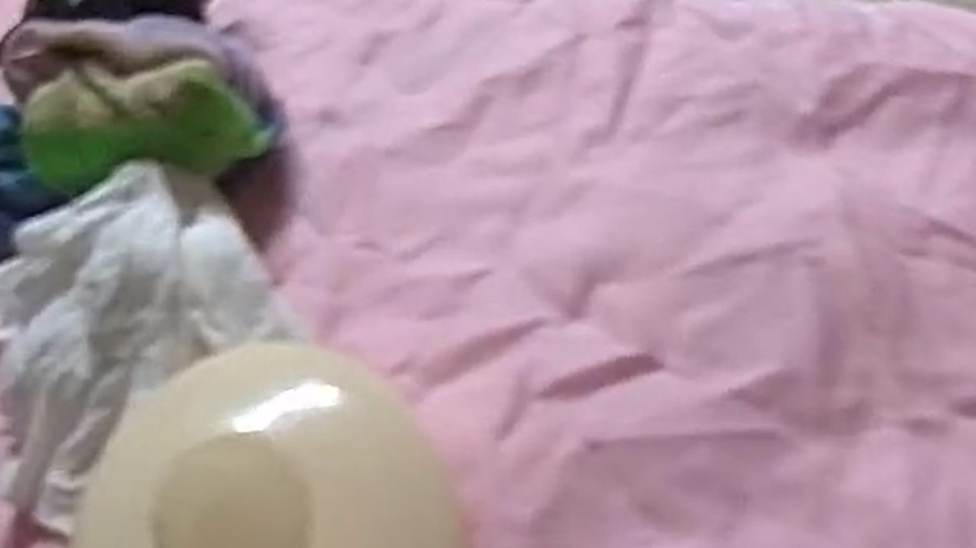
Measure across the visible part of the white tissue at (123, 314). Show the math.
Physical size ≈ 5.8 cm
Endpoints: (3, 414), (235, 222)
Apparent size = √((235 - 3)² + (414 - 222)²) = 301 px
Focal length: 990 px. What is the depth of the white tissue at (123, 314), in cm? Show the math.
Distance = focal length · physical size / apparent size = 990 · 5.8 / 301 = 19.1 cm
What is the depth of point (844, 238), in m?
0.18
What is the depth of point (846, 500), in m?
0.15
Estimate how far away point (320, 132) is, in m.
0.23
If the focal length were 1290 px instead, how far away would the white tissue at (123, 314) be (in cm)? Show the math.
Distance = focal length · physical size / apparent size = 1290 · 5.8 / 301 = 24.9 cm
